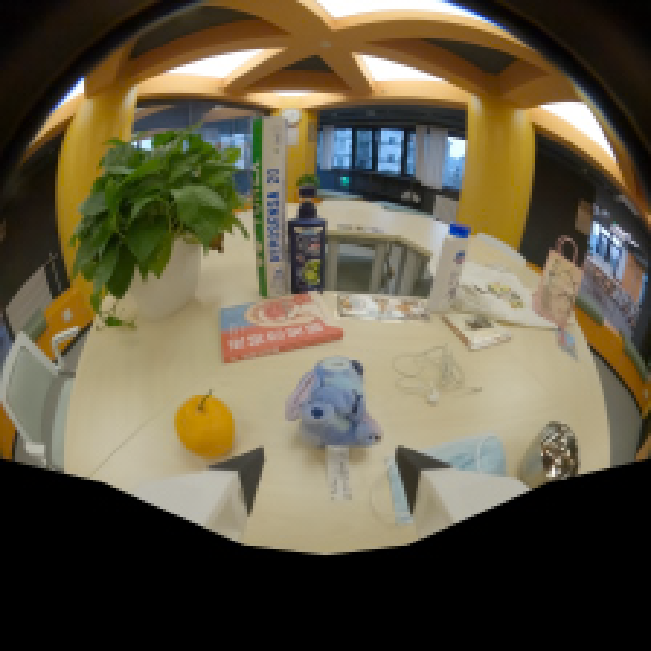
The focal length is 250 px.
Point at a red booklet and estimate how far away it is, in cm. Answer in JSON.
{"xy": [248, 329], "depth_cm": 44.0}
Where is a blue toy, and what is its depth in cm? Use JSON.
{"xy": [329, 402], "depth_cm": 26.1}
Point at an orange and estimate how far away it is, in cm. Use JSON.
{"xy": [204, 422], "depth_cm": 23.9}
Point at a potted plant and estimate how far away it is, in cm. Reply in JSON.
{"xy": [149, 213], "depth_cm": 28.7}
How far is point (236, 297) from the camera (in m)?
0.56
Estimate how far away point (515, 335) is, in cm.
49.0
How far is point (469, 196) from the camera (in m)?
2.25
